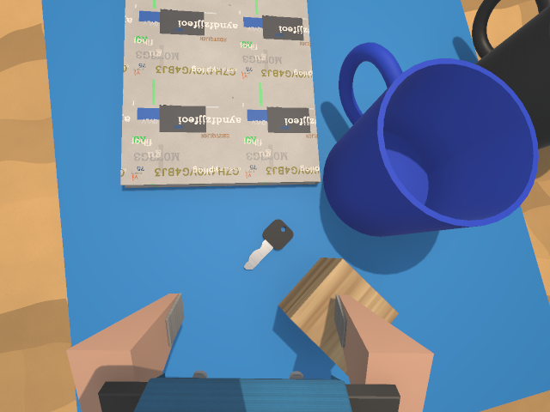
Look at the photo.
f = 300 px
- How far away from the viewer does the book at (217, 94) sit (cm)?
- 21.9 centimeters.
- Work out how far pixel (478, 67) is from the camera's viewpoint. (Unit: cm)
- 15.7 centimeters.
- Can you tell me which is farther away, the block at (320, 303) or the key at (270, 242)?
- The key.
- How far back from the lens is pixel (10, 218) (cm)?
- 19.6 centimeters.
